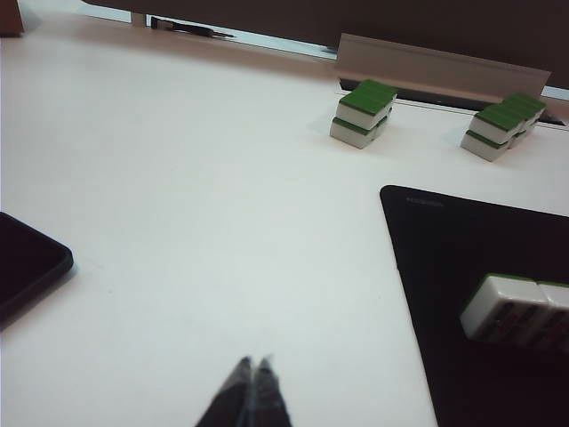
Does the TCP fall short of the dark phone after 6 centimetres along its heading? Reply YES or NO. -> YES
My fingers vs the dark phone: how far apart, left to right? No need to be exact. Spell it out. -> fourteen centimetres left
